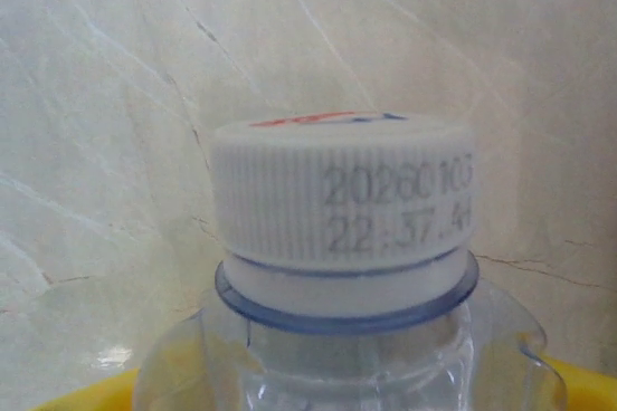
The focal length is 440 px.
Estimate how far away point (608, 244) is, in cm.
11.5
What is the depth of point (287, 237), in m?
0.094
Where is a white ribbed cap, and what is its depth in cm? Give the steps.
Position in the image: (329, 192)
Opposite edges: (343, 113), (343, 270)
Span in the image = 270 − 113 = 157 px
Physical span ≈ 3.4 cm
Distance = focal length × physical span / span in the image = 440 × 3.4 / 157 = 9.5 cm
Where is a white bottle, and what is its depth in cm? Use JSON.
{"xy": [349, 344], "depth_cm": 10.0}
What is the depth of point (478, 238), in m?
0.108
